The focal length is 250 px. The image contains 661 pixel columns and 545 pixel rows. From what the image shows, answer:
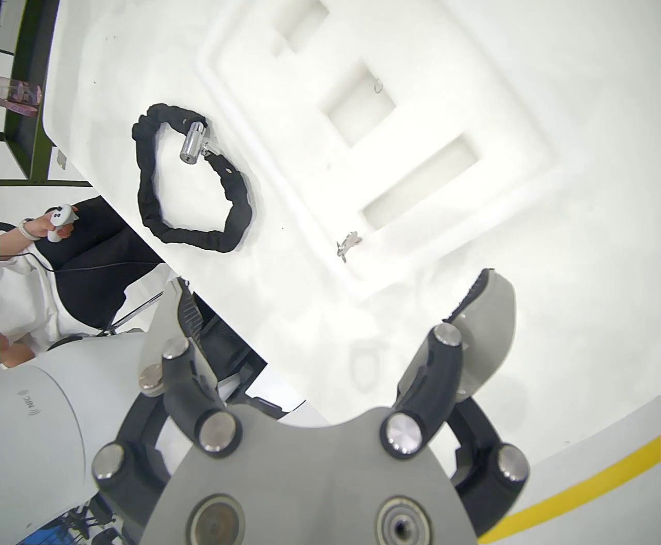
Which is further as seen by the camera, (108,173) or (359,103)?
(108,173)

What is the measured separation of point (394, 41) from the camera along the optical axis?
17.4 cm

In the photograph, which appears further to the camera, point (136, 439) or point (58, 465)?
point (58, 465)

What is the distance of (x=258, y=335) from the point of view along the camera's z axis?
359mm

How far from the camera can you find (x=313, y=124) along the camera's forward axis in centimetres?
21.7

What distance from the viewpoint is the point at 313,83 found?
20.9 cm

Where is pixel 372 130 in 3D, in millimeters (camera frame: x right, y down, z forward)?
(46, -108, 199)

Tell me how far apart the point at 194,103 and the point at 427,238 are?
1.057 ft

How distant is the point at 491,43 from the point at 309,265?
245mm

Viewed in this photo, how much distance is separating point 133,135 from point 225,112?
185 mm

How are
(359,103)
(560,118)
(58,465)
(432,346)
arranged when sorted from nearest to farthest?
1. (432,346)
2. (560,118)
3. (359,103)
4. (58,465)

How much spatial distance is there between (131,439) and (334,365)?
10.55 inches

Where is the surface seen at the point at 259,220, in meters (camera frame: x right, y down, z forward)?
(-0.071, -0.053, 0.309)

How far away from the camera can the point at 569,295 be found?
0.19 m

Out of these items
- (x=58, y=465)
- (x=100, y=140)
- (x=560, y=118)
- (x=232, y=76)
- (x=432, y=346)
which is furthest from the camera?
(x=100, y=140)

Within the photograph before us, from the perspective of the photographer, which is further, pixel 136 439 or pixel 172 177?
pixel 172 177

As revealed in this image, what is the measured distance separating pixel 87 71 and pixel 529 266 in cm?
68.0

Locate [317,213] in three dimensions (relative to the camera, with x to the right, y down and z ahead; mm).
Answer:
(0, -45, 230)

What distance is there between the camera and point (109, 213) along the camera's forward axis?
0.71 meters

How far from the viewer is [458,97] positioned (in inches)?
6.57

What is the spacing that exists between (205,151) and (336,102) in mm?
172

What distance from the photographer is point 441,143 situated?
7.07 inches

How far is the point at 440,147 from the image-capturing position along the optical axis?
18.1 cm
